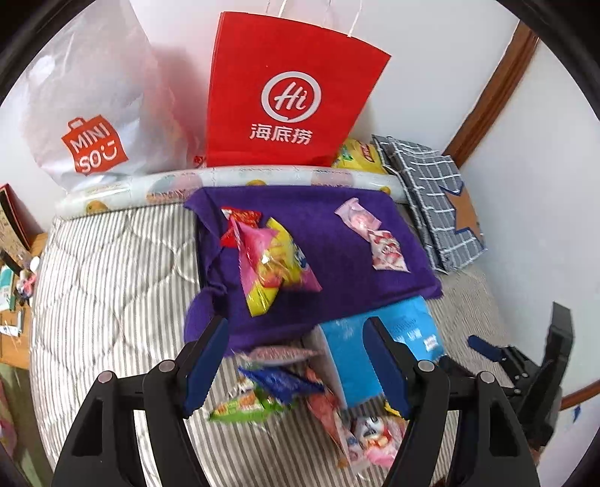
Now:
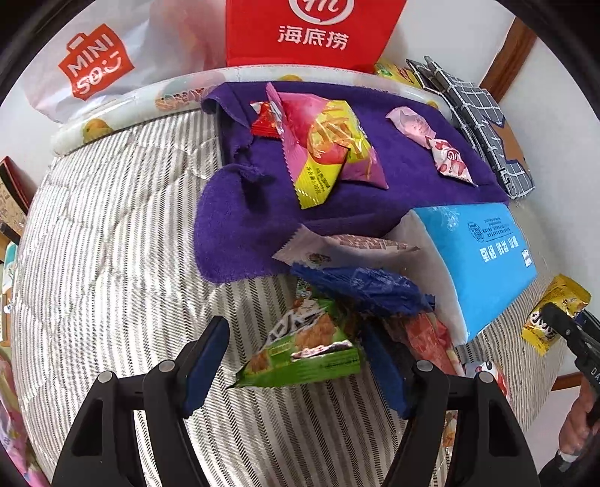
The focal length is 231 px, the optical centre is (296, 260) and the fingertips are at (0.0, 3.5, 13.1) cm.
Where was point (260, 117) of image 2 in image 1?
[227, 231]
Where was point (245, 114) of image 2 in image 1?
[217, 221]
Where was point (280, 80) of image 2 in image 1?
[247, 185]
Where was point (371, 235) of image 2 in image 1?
[292, 341]
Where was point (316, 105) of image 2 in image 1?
[264, 241]
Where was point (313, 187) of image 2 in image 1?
[260, 301]
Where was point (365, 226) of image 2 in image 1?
[290, 333]
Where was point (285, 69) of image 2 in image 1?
[252, 174]
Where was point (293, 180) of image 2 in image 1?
[246, 296]
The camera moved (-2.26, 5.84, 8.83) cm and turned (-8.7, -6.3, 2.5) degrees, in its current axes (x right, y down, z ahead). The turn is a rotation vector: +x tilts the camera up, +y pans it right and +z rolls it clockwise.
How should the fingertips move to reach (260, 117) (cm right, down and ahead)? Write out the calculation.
Match in image 1: (227, 231)
Lens distortion: too large to triangulate
Depth by eye ~ 17.8 cm
Right of the camera ~ -3.3 cm
Down from the camera ~ -12.9 cm
From the fingertips = (right, down, depth) - fingertips = (-3.3, -12.9, 17.8) - (0.0, 3.5, 13.1) = (-3.3, -16.4, 4.7) cm
Between the fingers? no
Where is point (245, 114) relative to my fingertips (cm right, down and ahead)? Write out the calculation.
Match in image 1: (217, 221)
Lens distortion: too large to triangulate
Depth by eye ~ 19.9 cm
Right of the camera ~ -5.3 cm
Down from the camera ~ -15.1 cm
From the fingertips = (right, down, depth) - fingertips = (-5.3, -15.1, 19.9) - (0.0, 3.5, 13.1) = (-5.3, -18.6, 6.8) cm
Between the fingers? no
